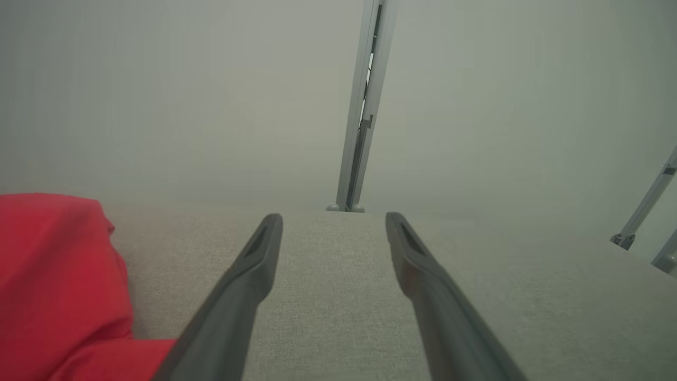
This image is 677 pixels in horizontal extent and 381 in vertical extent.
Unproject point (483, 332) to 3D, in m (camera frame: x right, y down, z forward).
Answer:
(0.033, 0.030, 0.058)

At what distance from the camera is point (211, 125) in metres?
0.627

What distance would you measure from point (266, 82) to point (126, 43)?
30.2 centimetres

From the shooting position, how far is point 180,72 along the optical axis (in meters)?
0.570

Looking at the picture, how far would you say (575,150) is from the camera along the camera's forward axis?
2.448ft

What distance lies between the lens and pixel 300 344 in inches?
8.47

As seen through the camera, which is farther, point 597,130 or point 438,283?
point 597,130

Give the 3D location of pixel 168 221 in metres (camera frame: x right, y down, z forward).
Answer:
(-0.239, 0.030, 0.362)

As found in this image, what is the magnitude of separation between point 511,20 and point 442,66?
0.611 feet

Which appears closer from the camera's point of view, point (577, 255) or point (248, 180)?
point (577, 255)

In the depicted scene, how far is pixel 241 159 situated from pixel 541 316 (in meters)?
0.662

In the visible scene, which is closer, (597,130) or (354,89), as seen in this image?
(354,89)

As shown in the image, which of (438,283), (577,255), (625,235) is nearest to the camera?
(438,283)

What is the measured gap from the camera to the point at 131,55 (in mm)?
544

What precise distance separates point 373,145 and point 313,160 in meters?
0.167

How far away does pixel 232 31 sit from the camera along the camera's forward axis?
54.7 cm

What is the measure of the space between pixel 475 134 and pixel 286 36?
1.780 feet

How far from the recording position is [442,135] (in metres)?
0.702

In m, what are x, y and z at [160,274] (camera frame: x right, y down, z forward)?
(-0.184, 0.077, 0.263)

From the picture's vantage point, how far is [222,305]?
0.066m

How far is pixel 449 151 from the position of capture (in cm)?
72.3

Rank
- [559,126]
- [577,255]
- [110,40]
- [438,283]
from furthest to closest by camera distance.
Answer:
[559,126] → [110,40] → [577,255] → [438,283]

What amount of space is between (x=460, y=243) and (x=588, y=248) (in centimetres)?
30.0
